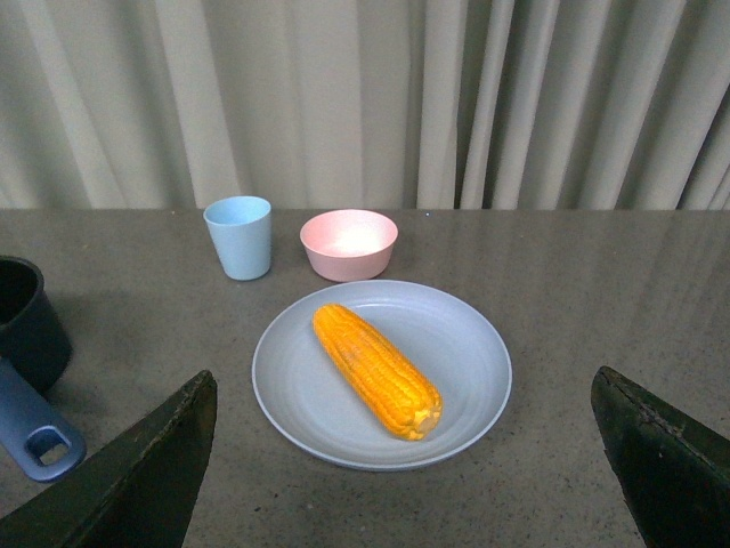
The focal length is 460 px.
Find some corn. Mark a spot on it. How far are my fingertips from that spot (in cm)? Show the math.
Where the fingertips would meet: pixel (401, 381), depth ~ 10.0 cm
Corn: pixel (389, 383), depth ~ 35.4 cm
Ahead = object depth - fingertip depth = 35.4 - 10.0 = 25.4 cm
Right of the fingertips ~ 1.1 cm
Down from the fingertips ~ 5.8 cm
Distance = sqrt(ahead**2 + right**2 + down**2) = sqrt(25.4**2 + 1.1**2 + 5.8**2) = 26.1 cm
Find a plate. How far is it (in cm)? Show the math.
Pixel: (308, 400)
Opposite edges: (252, 375), (511, 375)
Span in pixels = 511 - 252 = 259 px
Real span ~ 22.2 cm
Distance from the camera = focal length * real span / span in pixels = 460 * 22.2 / 259 = 39.4 cm
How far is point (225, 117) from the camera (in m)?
0.65
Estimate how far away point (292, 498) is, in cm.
32.5
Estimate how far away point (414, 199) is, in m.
0.75
